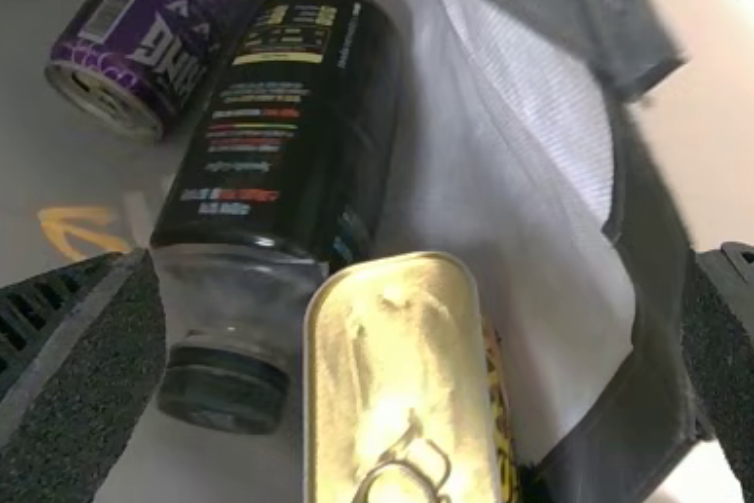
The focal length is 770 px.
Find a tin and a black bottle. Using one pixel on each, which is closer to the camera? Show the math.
Tin: pixel (410, 425), depth ≈ 21.8 cm
Black bottle: pixel (273, 143), depth ≈ 25.5 cm
Depths: 21.8 < 25.5
Closer to the camera: tin
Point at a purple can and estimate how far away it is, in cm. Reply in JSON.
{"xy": [149, 45], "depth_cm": 30.5}
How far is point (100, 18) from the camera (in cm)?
30.4
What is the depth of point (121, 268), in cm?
10.6
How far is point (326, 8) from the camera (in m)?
0.29
